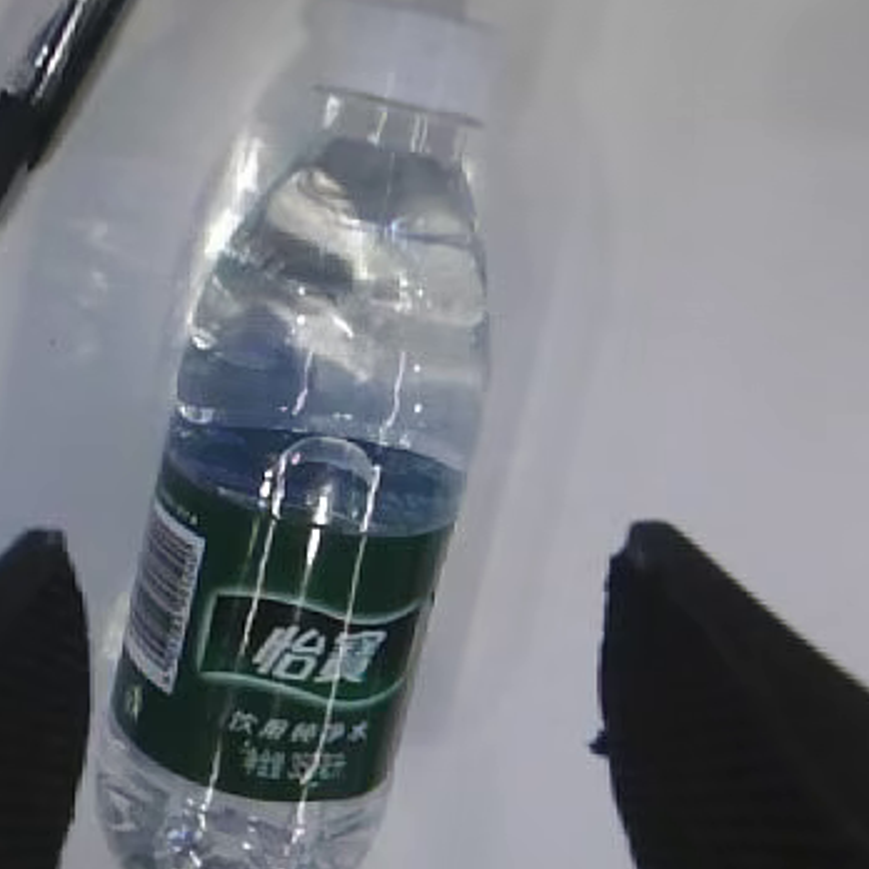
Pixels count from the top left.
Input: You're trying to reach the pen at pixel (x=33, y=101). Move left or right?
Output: left
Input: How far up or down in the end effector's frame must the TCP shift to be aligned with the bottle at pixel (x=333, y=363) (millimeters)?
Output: down by 26
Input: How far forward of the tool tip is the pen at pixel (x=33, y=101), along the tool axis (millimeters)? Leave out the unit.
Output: 146
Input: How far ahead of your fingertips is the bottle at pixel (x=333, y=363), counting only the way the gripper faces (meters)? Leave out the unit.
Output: 0.094
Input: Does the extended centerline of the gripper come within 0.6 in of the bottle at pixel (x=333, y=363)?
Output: no
